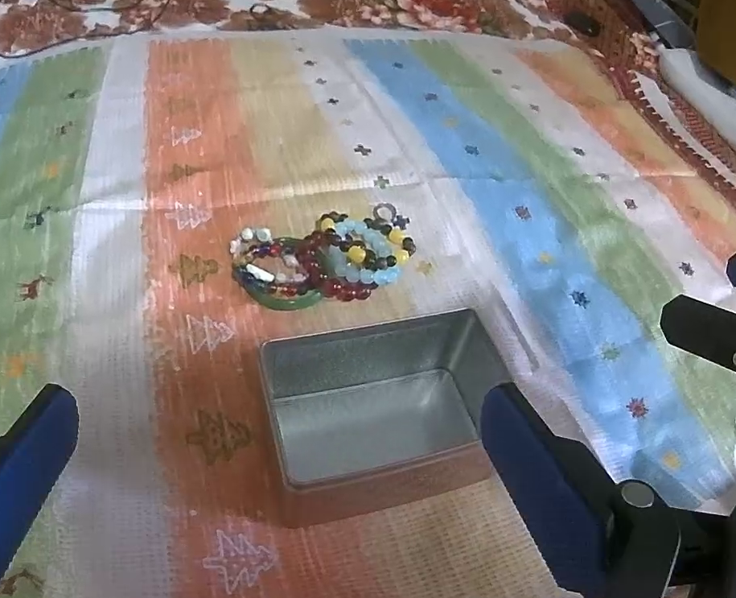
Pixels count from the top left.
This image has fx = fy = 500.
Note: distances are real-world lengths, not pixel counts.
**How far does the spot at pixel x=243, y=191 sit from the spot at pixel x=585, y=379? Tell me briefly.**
35.2 centimetres

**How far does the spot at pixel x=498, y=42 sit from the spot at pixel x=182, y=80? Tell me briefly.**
62.2 centimetres

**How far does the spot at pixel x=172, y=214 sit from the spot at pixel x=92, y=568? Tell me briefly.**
30.9 centimetres

